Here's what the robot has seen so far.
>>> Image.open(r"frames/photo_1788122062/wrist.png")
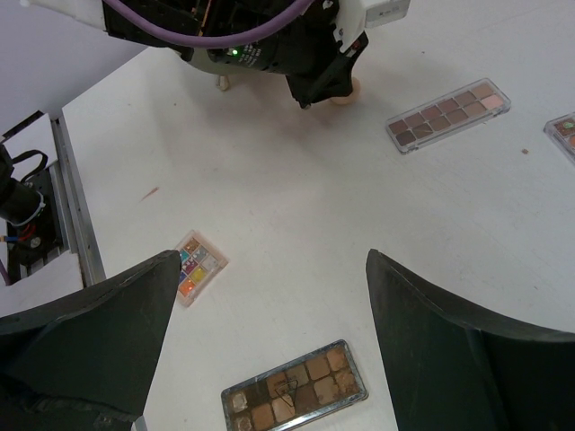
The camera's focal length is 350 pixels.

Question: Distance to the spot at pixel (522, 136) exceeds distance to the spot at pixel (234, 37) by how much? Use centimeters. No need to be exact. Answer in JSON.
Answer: {"answer_cm": 10}

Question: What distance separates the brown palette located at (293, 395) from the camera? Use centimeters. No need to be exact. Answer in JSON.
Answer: {"answer_cm": 32}

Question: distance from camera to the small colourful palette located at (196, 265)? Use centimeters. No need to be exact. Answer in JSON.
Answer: {"answer_cm": 43}

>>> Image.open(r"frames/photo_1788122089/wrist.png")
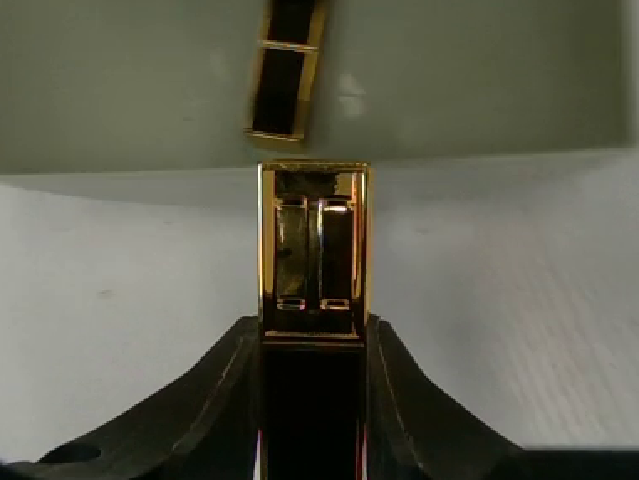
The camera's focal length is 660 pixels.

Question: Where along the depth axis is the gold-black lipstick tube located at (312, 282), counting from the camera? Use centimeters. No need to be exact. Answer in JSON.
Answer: {"answer_cm": 13}

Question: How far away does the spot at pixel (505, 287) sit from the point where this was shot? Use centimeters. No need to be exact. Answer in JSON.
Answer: {"answer_cm": 27}

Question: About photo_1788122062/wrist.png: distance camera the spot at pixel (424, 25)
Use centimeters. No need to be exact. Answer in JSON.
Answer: {"answer_cm": 51}

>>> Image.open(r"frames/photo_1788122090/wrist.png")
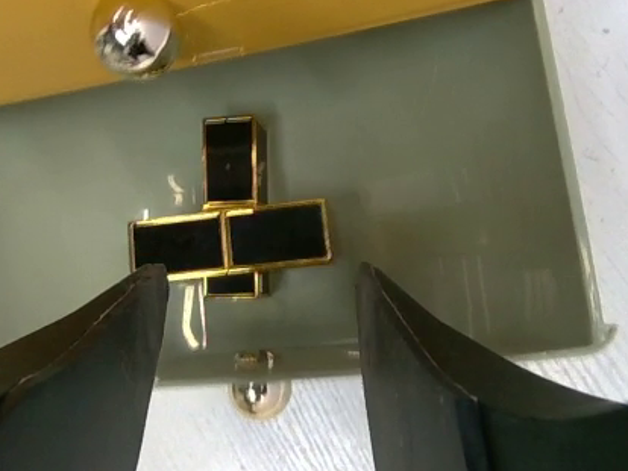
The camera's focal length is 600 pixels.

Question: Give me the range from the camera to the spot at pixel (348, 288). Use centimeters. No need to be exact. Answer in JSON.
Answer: {"answer_cm": 26}

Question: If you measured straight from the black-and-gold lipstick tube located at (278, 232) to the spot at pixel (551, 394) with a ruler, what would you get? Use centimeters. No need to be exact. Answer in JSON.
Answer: {"answer_cm": 14}

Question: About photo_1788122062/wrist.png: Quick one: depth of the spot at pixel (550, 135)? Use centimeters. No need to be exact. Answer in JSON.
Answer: {"answer_cm": 36}

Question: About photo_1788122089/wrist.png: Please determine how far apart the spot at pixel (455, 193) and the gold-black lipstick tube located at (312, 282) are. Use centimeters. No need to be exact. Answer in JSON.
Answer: {"answer_cm": 16}

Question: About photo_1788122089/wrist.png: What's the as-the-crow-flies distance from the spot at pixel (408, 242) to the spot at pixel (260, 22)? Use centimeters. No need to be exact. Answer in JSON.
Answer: {"answer_cm": 12}

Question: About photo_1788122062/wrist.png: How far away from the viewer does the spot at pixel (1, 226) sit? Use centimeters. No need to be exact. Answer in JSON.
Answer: {"answer_cm": 60}

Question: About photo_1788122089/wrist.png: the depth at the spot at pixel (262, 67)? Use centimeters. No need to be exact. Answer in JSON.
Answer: {"answer_cm": 26}

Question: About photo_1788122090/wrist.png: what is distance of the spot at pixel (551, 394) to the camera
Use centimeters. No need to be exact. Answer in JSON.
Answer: {"answer_cm": 7}

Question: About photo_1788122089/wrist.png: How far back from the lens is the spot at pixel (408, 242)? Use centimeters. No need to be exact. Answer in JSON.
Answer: {"answer_cm": 28}

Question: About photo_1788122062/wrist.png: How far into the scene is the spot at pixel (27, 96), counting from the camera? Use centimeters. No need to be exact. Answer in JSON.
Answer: {"answer_cm": 74}

